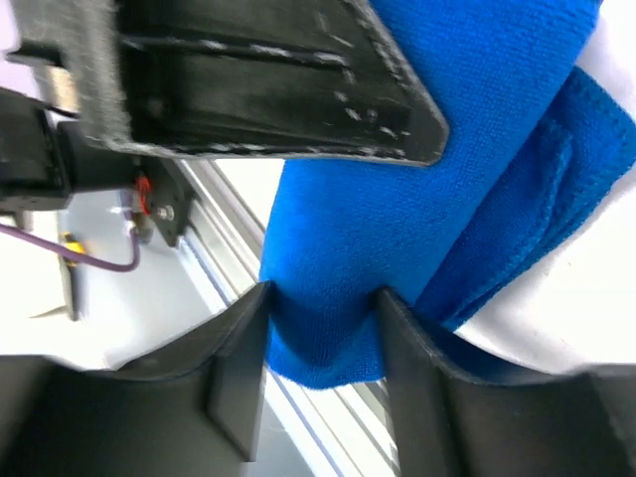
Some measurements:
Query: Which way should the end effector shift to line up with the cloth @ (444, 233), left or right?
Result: right
